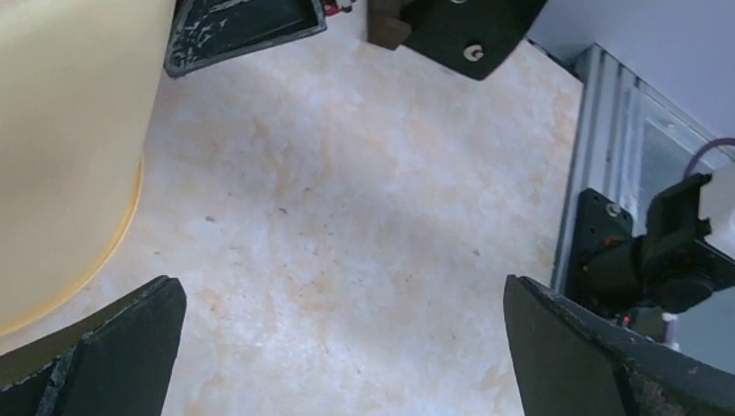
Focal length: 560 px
<question>Which is further off, the point at column 181, row 107 or the point at column 574, row 369?</question>
<answer>The point at column 181, row 107</answer>
<question>Tell me the distance from the camera to the point at column 91, row 283. In cm, please. Roughly is fine.</question>
<answer>34 cm</answer>
<question>If you stretched a string from the point at column 536, row 43 straight to the point at column 203, row 249, how long would it be, in cm? Roughly is fine.</question>
<answer>52 cm</answer>
<question>Estimate depth: the point at column 203, row 249. In cm, please. Roughly is fine.</question>
<answer>38 cm</answer>
<question>Of the two, the point at column 147, row 159 and the point at column 536, row 43, which is closest to the camera?</question>
<answer>The point at column 147, row 159</answer>
<question>Distance of the point at column 529, row 412 from the lens, in cm? Roughly is fine.</question>
<answer>13 cm</answer>
